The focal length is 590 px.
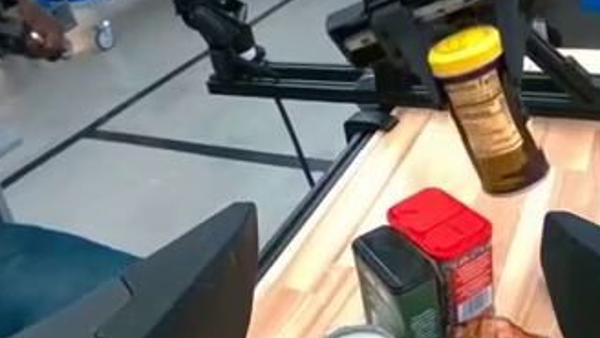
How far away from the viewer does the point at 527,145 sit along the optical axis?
1.245 ft

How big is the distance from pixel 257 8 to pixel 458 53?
10.935 feet

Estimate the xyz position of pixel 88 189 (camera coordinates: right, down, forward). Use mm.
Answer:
(-736, 66, 2152)

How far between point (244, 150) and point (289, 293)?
1708 mm

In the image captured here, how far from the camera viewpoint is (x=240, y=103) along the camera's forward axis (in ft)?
8.199

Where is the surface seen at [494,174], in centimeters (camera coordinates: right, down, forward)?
(13.1, 0.3, 38.7)

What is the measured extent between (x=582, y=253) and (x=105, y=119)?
2711 mm

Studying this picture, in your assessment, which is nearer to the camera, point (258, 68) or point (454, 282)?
point (454, 282)

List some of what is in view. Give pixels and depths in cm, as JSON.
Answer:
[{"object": "yellow lid", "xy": [465, 50], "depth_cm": 35.8}, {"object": "yellow-lidded spice jar", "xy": [487, 114], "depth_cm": 36.9}]

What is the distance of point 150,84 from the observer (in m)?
2.871

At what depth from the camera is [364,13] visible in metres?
0.420

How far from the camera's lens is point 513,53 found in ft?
1.200

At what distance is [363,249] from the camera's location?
0.380 metres

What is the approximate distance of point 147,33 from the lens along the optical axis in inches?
141.40

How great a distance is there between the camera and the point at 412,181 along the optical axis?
564 millimetres

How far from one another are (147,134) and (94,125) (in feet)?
1.049

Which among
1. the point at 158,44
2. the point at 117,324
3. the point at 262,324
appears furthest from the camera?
the point at 158,44

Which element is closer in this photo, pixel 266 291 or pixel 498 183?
pixel 498 183
